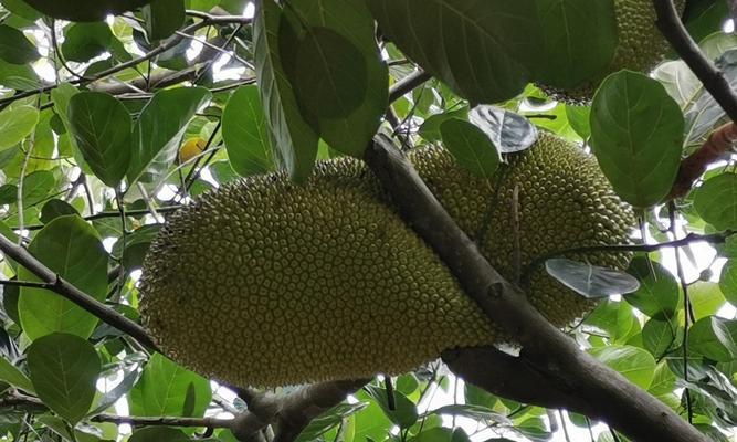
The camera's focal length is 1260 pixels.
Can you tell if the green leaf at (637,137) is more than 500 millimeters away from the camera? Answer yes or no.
yes
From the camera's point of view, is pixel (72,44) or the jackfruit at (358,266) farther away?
pixel (72,44)
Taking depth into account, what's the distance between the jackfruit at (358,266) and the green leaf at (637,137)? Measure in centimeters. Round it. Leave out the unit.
30
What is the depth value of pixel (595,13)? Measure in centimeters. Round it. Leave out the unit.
98
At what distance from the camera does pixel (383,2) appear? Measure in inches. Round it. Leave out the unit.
34
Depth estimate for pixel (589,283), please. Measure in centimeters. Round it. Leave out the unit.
112
